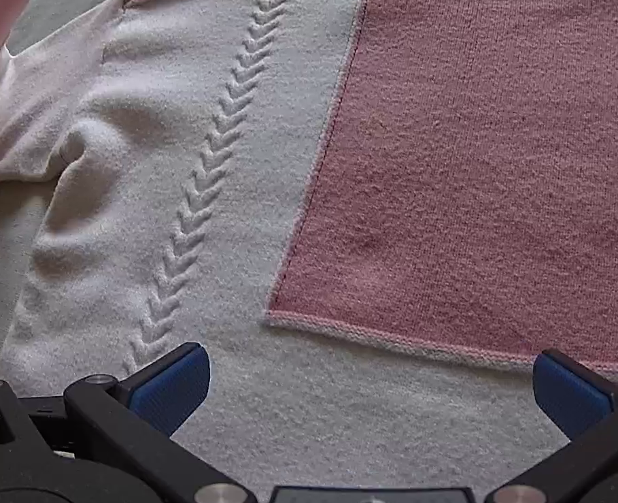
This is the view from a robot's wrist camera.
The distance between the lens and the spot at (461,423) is 16.3 centimetres.
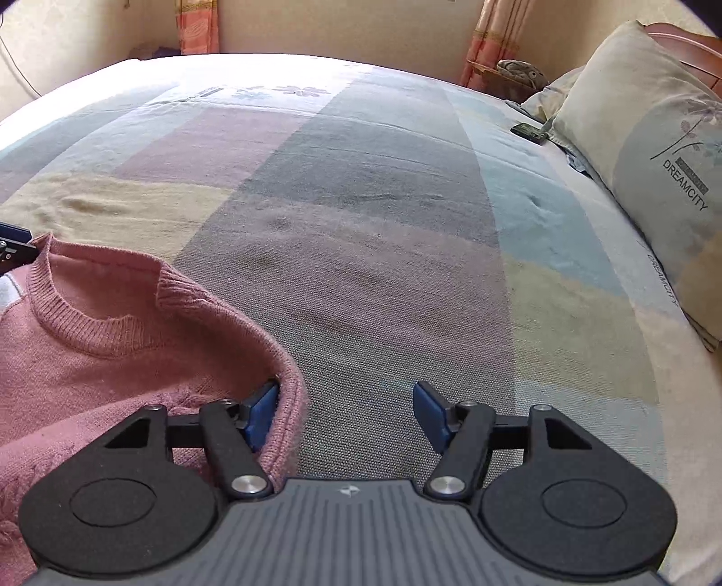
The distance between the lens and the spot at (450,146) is 41.8 centimetres.
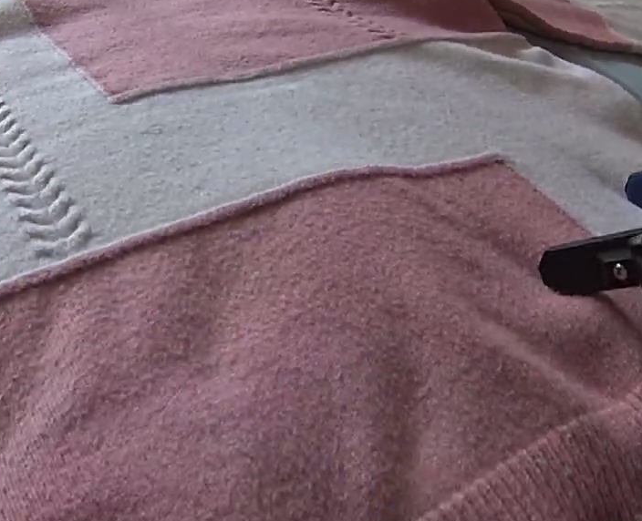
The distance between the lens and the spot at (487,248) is 24.7 centimetres.
